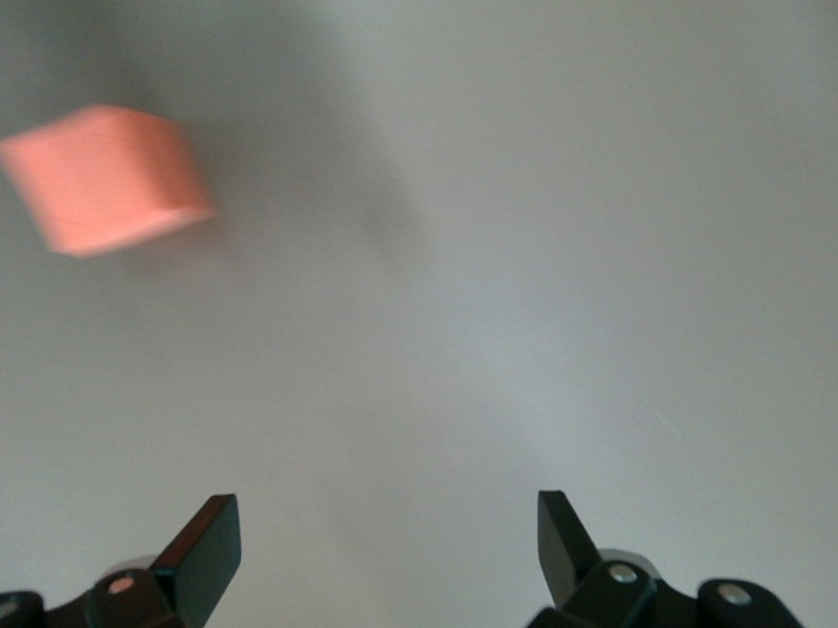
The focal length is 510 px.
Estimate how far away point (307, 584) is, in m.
0.405
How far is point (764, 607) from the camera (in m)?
0.091
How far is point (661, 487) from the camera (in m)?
0.396
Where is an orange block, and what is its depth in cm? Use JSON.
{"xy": [106, 179], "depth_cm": 25.9}
